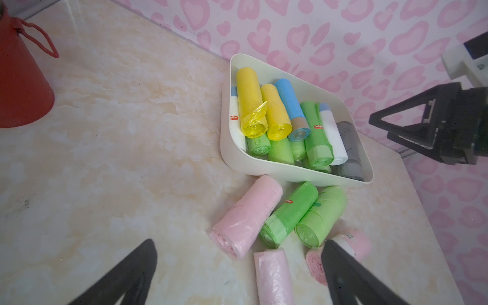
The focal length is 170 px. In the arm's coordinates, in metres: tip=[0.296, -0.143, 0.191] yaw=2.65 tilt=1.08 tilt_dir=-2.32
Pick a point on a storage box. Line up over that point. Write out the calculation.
Storage box: at (255, 166)
Going straight down, the gripper lands at: (182, 258)
Offset right in the picture ≈ 0.092 m
Offset up in the picture ≈ 0.127 m
Picture right, in the arm's axes = (cos(yaw), sin(yaw)) = (cos(2.65), sin(2.65)) = (-0.882, 0.472)
Picture up, in the arm's axes = (-sin(yaw), cos(yaw)) = (-0.472, -0.882)
Move = offset right × picture right + offset up × picture up = 0.092 × (-0.882, 0.472) + 0.127 × (-0.472, -0.882) = (-0.141, -0.069) m
Goal = tip + move = (0.296, -0.143) + (-0.141, -0.069) = (0.155, -0.212) m
Length of the move = √((-0.141)² + (-0.069)²) = 0.157 m
Lined up to begin with (within 0.02 m)? 0.157 ≥ 0.02, so no
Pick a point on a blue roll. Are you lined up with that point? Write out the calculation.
Blue roll: at (300, 131)
Going straight down, the gripper lands at: (182, 258)
Offset right in the picture ≈ 0.187 m
Offset up in the picture ≈ 0.207 m
Picture right, in the arm's axes = (cos(yaw), sin(yaw)) = (cos(2.65), sin(2.65)) = (-0.882, 0.472)
Picture up, in the arm's axes = (-sin(yaw), cos(yaw)) = (-0.472, -0.882)
Move = offset right × picture right + offset up × picture up = 0.187 × (-0.882, 0.472) + 0.207 × (-0.472, -0.882) = (-0.263, -0.094) m
Goal = tip + move = (0.296, -0.143) + (-0.263, -0.094) = (0.033, -0.237) m
Length of the move = √((-0.263)² + (-0.094)²) = 0.279 m
Lined up (within 0.02 m)? 0.279 ≥ 0.02, so no
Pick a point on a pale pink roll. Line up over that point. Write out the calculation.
Pale pink roll: at (234, 233)
Going straight down, the gripper lands at: (182, 258)
Offset right in the picture ≈ 0.058 m
Offset up in the picture ≈ 0.027 m
Picture right, in the arm's axes = (cos(yaw), sin(yaw)) = (cos(2.65), sin(2.65)) = (-0.882, 0.472)
Picture up, in the arm's axes = (-sin(yaw), cos(yaw)) = (-0.472, -0.882)
Move = offset right × picture right + offset up × picture up = 0.058 × (-0.882, 0.472) + 0.027 × (-0.472, -0.882) = (-0.064, 0.004) m
Goal = tip + move = (0.296, -0.143) + (-0.064, 0.004) = (0.232, -0.139) m
Length of the move = √((-0.064)² + 0.004²) = 0.064 m
Lined up to begin with (within 0.02 m)? 0.064 ≥ 0.02, so no
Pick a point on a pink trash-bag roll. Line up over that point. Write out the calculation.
Pink trash-bag roll: at (273, 275)
Going straight down, the gripper lands at: (182, 258)
Offset right in the picture ≈ 0.116 m
Offset up in the picture ≈ -0.020 m
Picture right, in the arm's axes = (cos(yaw), sin(yaw)) = (cos(2.65), sin(2.65)) = (-0.882, 0.472)
Picture up, in the arm's axes = (-sin(yaw), cos(yaw)) = (-0.472, -0.882)
Move = offset right × picture right + offset up × picture up = 0.116 × (-0.882, 0.472) + (-0.020) × (-0.472, -0.882) = (-0.093, 0.072) m
Goal = tip + move = (0.296, -0.143) + (-0.093, 0.072) = (0.203, -0.071) m
Length of the move = √((-0.093)² + 0.072²) = 0.118 m
Lined up to begin with (within 0.02 m)? 0.118 ≥ 0.02, so no
